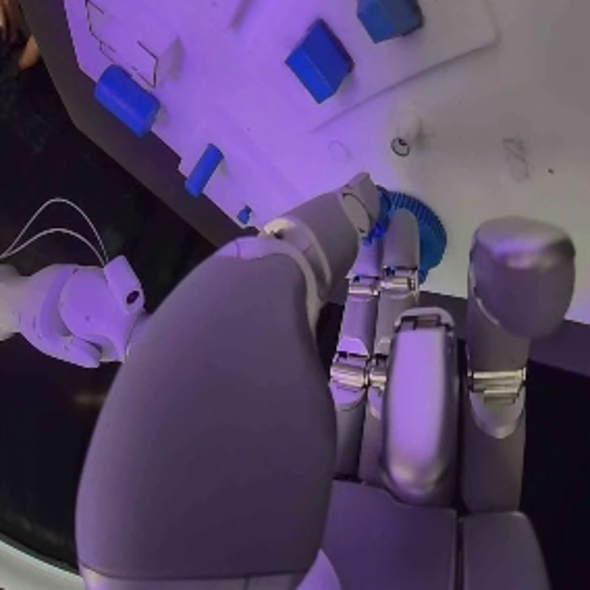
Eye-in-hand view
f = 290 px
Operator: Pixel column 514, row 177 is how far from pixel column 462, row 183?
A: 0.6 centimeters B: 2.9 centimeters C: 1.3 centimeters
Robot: B
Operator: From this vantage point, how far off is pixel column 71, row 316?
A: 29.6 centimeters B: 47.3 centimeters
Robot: A
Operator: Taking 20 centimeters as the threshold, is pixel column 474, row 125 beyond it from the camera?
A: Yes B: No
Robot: B
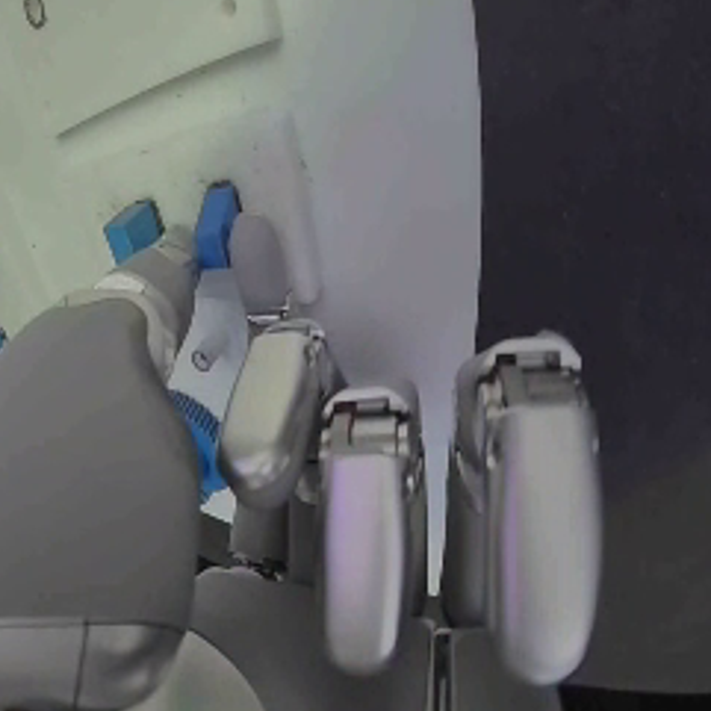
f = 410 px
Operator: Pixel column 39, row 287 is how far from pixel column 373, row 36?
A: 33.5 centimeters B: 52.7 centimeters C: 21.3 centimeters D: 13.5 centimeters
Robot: C
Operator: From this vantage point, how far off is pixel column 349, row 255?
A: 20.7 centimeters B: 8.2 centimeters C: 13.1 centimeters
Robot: C
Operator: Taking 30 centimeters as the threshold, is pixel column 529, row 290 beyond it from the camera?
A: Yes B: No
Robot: B
